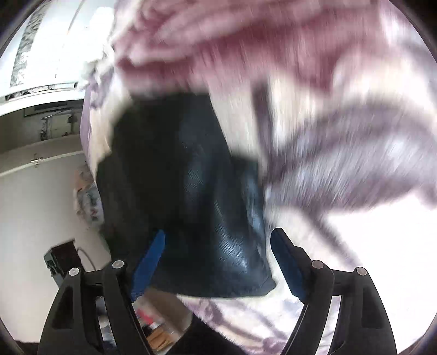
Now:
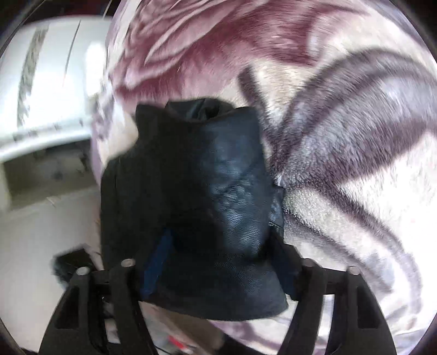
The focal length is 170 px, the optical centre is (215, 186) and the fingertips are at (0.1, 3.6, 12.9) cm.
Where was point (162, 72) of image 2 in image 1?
[172, 58]
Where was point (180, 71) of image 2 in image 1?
[192, 63]
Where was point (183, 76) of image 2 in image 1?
[195, 68]
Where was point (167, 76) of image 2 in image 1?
[177, 63]
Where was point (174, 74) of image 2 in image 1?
[185, 64]
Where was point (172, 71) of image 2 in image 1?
[183, 60]
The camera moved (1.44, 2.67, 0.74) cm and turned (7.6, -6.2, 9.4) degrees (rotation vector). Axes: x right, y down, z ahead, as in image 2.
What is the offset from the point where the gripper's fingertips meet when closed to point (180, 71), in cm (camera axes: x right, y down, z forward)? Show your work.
In image 1: (192, 63)
Lens distortion: significant, but it mostly cancels in the depth
With the camera's turn undone = (192, 63) rotated by (-7.6, 6.2, -9.4) degrees = (195, 99)
Disparity in y = 99 − 71 = 28 px
Pixels from centre = 99 − 186 = -87 px
Depth = (focal length × move down − pixels from centre × move ahead) ÷ disparity = (170 × 2.67 − (-87) × 0.74) ÷ 28 = (453.9 − (-64.38)) ÷ 28 = 518.28 ÷ 28 = 18.5 cm
Right of the camera ≈ -4.7 cm
Down from the camera ≈ -15.3 cm
Offset = (right, down, depth) − fingertips = (-4.7, -15.3, 18.5) − (0.1, 3.6, 12.9) = (-4.8, -18.9, 5.6) cm
Between the fingers? no
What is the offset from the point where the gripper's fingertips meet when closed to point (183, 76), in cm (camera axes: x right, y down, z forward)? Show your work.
In image 1: (195, 68)
Lens distortion: significant, but it mostly cancels in the depth
With the camera's turn undone = (195, 68) rotated by (-7.6, 6.2, -9.4) degrees = (199, 103)
Disparity in y = 103 − 76 = 27 px
Pixels from centre = 103 − 186 = -83 px
Depth = (focal length × move down − pixels from centre × move ahead) ÷ disparity = (170 × 2.67 − (-83) × 0.74) ÷ 27 = (453.9 − (-61.42)) ÷ 27 = 515.32 ÷ 27 = 19.1 cm
Right of the camera ≈ -4.3 cm
Down from the camera ≈ -14.9 cm
Offset = (right, down, depth) − fingertips = (-4.3, -14.9, 19.1) − (0.1, 3.6, 12.9) = (-4.4, -18.5, 6.2) cm
Between the fingers? no
